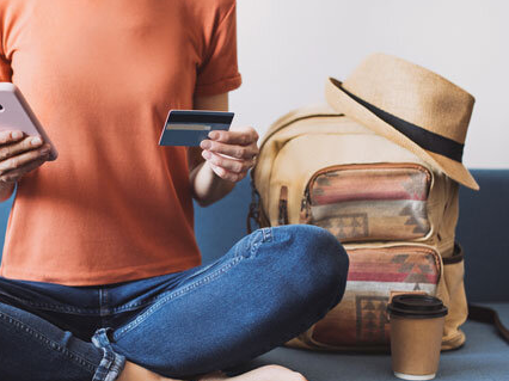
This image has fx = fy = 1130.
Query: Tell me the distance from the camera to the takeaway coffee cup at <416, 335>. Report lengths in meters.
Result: Along the camera's viewing axis, the takeaway coffee cup at <416, 335> is 1.53 m out.
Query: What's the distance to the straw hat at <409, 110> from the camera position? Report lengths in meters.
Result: In camera coordinates, the straw hat at <409, 110> has a depth of 1.69 m.
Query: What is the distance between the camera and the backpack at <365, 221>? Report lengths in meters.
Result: From the viewpoint of this photo, the backpack at <365, 221> is 1.66 m away.
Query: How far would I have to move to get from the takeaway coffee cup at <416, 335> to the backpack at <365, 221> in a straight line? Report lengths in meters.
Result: In the real scene, the takeaway coffee cup at <416, 335> and the backpack at <365, 221> are separated by 0.20 m, point to point.
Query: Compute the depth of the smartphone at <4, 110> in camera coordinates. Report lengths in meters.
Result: Along the camera's viewing axis, the smartphone at <4, 110> is 1.42 m out.
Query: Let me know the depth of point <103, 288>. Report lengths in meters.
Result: In this image, the depth of point <103, 288> is roughly 1.55 m.
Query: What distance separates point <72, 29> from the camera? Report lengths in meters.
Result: By my estimate, point <72, 29> is 1.58 m from the camera.
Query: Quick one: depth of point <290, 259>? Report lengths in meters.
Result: Point <290, 259> is at a depth of 1.42 m.
